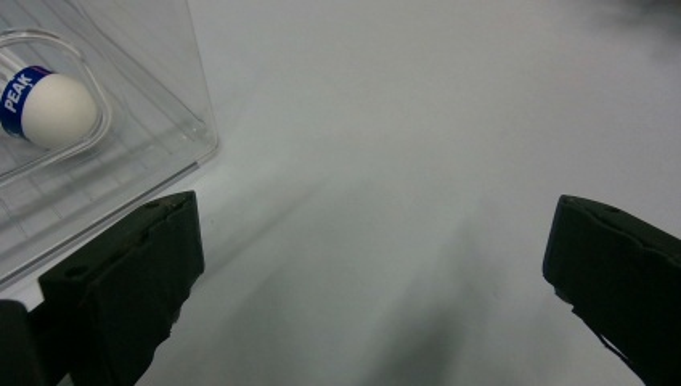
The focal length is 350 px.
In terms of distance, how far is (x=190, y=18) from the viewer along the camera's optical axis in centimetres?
19.2

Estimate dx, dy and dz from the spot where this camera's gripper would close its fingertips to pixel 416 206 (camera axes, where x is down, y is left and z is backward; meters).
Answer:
(-0.002, -0.021, -0.029)

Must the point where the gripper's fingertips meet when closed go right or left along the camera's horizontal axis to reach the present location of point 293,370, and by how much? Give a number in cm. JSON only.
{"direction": "left", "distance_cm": 2.4}

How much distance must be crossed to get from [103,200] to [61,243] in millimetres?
19

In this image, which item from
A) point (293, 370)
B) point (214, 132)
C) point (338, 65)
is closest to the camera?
point (293, 370)

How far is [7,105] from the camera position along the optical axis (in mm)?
109

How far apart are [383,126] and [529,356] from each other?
10.8 centimetres

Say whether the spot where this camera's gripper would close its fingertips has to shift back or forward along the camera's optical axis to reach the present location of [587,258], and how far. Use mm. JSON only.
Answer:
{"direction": "back", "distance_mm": 39}

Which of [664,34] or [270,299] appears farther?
[664,34]

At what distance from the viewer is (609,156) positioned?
173 millimetres

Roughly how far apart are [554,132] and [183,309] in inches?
7.32

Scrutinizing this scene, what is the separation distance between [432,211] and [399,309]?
44mm

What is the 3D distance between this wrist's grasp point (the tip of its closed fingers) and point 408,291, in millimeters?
32

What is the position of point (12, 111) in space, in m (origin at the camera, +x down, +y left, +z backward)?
(-0.026, 0.104, -0.109)

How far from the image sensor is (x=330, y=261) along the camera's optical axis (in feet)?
0.410

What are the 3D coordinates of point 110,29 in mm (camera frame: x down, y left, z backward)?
(-84, 119, -178)

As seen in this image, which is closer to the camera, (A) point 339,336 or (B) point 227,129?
(A) point 339,336

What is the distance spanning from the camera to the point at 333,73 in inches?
7.14

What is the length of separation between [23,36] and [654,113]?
0.332m

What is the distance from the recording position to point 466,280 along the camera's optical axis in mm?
127

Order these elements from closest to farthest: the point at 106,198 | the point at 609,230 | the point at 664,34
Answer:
the point at 609,230 < the point at 106,198 < the point at 664,34

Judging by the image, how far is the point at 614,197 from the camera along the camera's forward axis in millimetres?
159

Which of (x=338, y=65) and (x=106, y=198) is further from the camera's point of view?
(x=338, y=65)

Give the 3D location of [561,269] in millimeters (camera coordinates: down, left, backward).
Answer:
(18, -52, -82)

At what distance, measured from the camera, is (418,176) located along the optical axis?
151mm

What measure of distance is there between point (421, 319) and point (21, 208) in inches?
5.65

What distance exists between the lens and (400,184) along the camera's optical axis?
0.484 ft
